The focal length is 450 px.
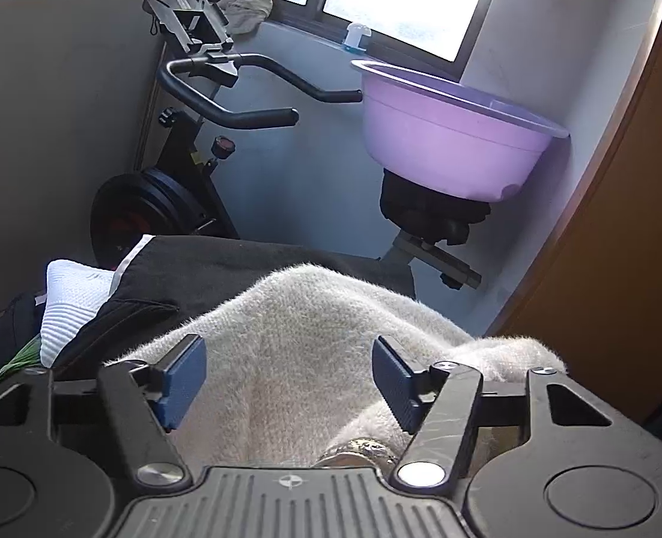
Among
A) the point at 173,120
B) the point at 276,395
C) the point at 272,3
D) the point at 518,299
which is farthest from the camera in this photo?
the point at 272,3

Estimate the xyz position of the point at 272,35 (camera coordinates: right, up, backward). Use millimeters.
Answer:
(-164, 694, -1192)

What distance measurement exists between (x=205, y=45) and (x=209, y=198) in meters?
0.392

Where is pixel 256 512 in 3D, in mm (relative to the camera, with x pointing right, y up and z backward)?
(-10, -34, -56)

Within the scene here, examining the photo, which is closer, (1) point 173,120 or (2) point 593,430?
(2) point 593,430

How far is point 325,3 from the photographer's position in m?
1.223

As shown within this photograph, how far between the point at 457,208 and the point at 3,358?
80.7 cm

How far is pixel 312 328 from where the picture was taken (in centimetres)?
30.2

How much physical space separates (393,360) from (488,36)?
115.4cm

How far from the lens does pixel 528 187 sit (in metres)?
0.867

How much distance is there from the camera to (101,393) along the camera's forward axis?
0.082 m

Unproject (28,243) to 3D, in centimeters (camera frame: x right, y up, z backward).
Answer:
(-90.4, 6.3, -112.0)

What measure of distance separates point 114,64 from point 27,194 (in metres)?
0.459

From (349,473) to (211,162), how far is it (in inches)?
42.52

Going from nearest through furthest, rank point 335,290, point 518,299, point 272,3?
point 335,290 → point 518,299 → point 272,3

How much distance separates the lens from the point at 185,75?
967 millimetres

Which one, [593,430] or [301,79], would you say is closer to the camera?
[593,430]

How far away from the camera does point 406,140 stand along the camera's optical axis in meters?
0.778

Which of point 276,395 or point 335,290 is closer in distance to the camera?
point 276,395

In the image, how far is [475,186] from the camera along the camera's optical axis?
31.64 inches

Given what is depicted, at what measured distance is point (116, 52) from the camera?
1.077 metres

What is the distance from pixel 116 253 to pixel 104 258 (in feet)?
0.200

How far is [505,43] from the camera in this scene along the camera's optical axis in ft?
3.231
